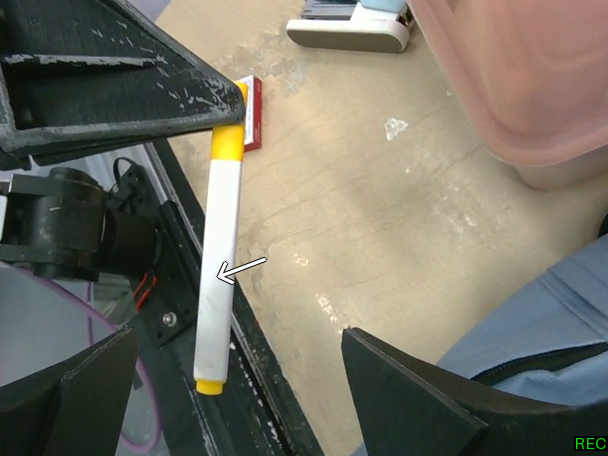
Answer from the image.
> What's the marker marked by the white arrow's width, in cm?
1.2 cm
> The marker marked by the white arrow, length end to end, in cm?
10.5 cm
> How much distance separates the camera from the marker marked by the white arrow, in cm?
15.7 cm
